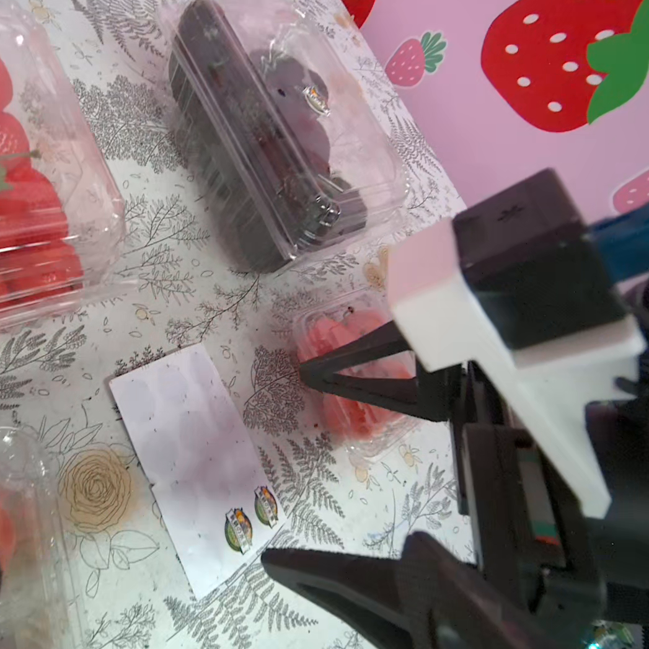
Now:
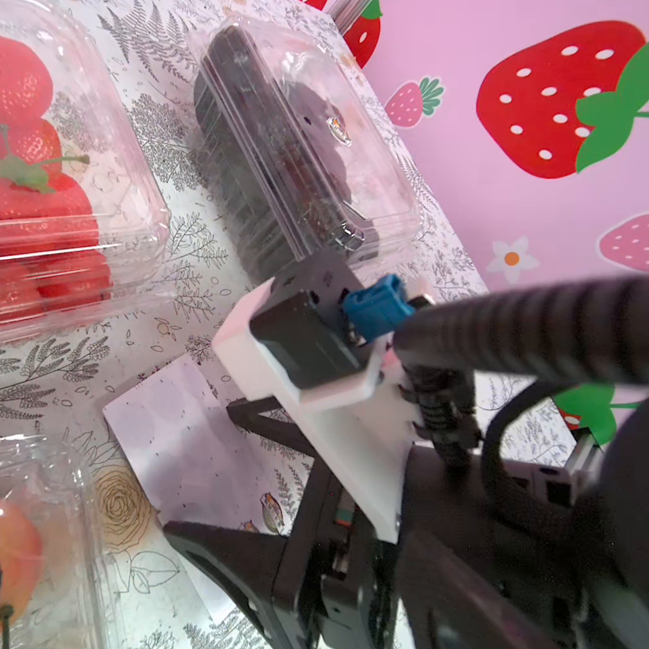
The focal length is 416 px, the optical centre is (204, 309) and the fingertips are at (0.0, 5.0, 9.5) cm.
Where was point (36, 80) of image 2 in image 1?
out of view
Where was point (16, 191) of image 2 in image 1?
out of view
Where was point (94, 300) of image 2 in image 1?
[62, 291]
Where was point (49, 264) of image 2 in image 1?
[15, 259]
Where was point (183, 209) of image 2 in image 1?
[162, 191]
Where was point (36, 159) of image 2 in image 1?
[0, 154]
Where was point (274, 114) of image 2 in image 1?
[245, 88]
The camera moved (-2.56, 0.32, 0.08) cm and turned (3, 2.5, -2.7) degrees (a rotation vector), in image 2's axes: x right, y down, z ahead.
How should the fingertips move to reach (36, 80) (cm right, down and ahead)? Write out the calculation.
Same point in image 1: out of view, so can't triangulate
Depth by eye ≈ 20.9 cm
Right of the camera ≈ -8.4 cm
Down from the camera ≈ -10.8 cm
Offset = (right, down, depth) − fingertips = (-8.4, -10.8, 20.9) − (0.0, 5.0, 9.5) = (-8.4, -15.8, 11.4) cm
Is that point where the fingertips would close? no
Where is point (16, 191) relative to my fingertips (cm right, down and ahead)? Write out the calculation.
Same point in image 1: out of view, so can't triangulate
Depth by eye ≈ 18.3 cm
Right of the camera ≈ -8.3 cm
Down from the camera ≈ -4.9 cm
Offset = (right, down, depth) − fingertips = (-8.3, -4.9, 18.3) − (0.0, 5.0, 9.5) = (-8.3, -9.9, 8.8) cm
Is that point where the fingertips would close? no
